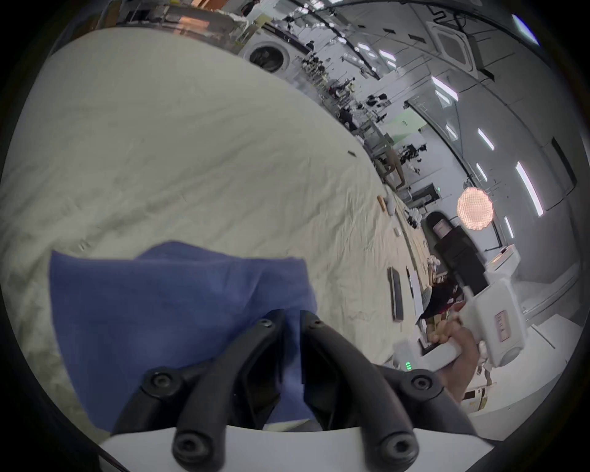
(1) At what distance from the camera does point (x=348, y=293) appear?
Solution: 11.9in
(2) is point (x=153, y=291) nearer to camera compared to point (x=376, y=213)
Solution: yes
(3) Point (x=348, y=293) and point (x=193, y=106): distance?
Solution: 17.6in
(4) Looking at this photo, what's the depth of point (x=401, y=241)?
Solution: 29.9in
